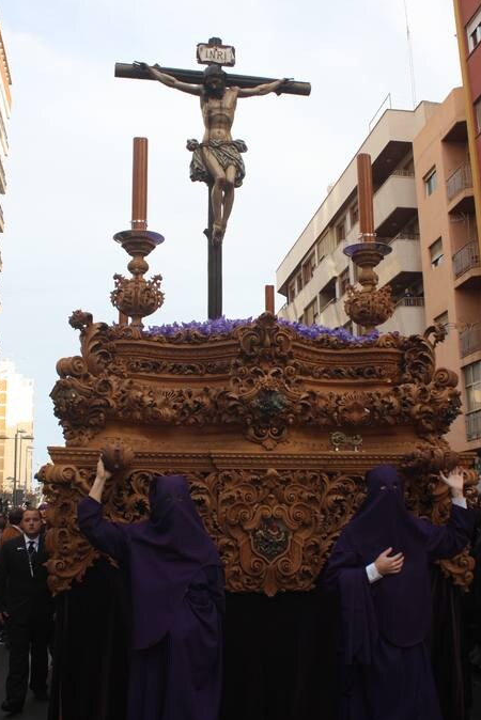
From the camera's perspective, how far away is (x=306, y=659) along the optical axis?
4.63m

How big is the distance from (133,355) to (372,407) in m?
1.59

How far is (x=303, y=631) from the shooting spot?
467cm

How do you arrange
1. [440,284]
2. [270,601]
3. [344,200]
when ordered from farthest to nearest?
[344,200] > [440,284] > [270,601]

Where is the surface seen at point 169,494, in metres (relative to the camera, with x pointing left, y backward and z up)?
(0.36, -3.93, -0.69)

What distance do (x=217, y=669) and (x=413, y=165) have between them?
3001 centimetres

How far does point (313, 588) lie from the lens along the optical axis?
466 centimetres

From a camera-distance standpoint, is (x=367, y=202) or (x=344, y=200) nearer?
(x=367, y=202)

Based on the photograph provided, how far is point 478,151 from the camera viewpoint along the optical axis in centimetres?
2484

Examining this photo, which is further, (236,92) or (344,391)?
(236,92)

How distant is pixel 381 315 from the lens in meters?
5.84

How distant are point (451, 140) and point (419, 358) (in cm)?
2463

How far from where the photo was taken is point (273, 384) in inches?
187

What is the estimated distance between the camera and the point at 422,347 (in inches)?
207

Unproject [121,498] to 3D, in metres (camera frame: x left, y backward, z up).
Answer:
(0.72, -4.61, -0.83)

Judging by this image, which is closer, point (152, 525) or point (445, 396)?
point (152, 525)

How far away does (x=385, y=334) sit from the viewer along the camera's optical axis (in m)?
5.40

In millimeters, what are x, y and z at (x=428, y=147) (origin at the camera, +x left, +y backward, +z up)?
(-7070, -28914, 7995)

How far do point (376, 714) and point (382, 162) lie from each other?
30935 millimetres

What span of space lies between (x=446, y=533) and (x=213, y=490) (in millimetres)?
1378

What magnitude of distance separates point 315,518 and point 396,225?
29.3 metres

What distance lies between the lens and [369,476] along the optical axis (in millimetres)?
4323

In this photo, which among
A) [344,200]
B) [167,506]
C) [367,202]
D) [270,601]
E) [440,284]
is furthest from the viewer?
[344,200]
